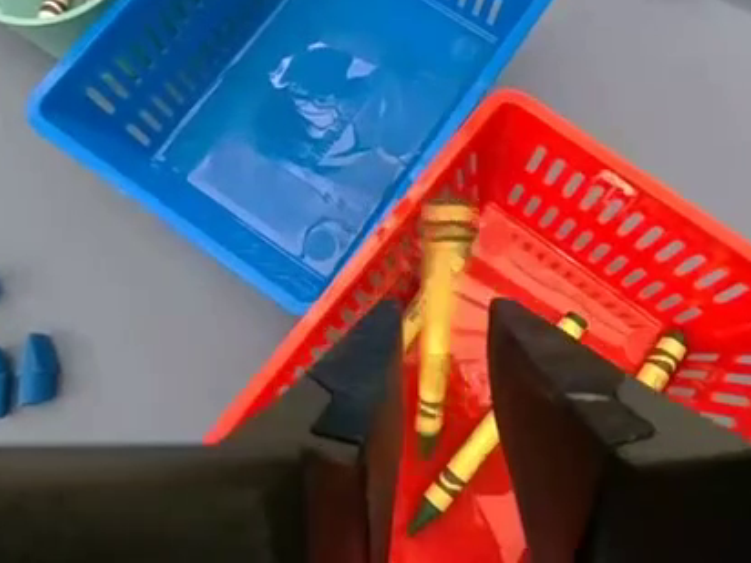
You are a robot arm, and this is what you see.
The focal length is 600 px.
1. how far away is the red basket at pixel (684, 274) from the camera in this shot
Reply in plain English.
The distance between the camera and the red basket at pixel (684, 274) comes out to 7.2 inches.
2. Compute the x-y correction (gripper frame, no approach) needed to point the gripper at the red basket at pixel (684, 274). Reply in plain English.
In gripper coordinates, pointing the fingers straight at the red basket at pixel (684, 274) calls for a shift of 3.2 inches right and 0.8 inches down.
